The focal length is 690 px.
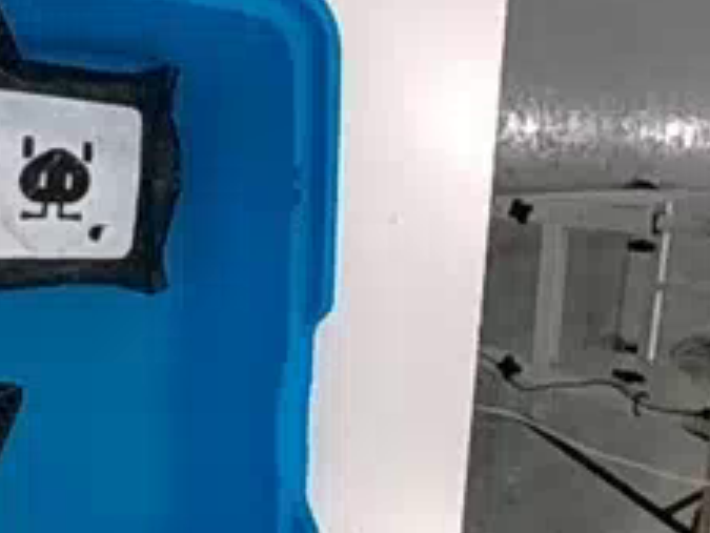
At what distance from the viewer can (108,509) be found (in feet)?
0.934

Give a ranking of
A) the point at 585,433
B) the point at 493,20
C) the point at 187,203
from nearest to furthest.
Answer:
the point at 187,203 < the point at 493,20 < the point at 585,433

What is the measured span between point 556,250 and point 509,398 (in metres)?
0.788

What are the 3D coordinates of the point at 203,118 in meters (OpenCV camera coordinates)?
(-0.061, -0.059, 0.265)

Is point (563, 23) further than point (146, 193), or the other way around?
point (563, 23)

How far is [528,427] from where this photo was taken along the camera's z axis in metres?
1.888

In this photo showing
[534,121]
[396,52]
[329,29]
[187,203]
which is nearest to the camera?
[329,29]

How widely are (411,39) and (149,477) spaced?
0.837ft

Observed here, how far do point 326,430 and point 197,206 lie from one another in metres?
0.157

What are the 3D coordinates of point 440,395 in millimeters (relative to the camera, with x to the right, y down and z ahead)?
(50, 78, 429)

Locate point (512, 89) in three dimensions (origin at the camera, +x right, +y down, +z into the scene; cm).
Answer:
(37.7, -43.3, 171.2)

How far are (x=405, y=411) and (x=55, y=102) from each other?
0.274m

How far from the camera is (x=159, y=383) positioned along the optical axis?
0.291 meters

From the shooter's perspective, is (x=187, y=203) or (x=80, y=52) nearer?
(x=80, y=52)

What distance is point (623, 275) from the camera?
7.026 feet

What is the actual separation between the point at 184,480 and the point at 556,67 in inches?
67.97

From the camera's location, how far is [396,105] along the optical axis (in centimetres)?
36.5

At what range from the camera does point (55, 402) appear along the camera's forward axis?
26.1cm

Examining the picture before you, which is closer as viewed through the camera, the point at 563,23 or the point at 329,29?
the point at 329,29

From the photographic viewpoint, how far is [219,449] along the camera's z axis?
28.4 cm

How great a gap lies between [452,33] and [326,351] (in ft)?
0.620

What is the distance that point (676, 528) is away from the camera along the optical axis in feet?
5.264

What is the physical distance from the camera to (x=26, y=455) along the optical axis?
257 mm
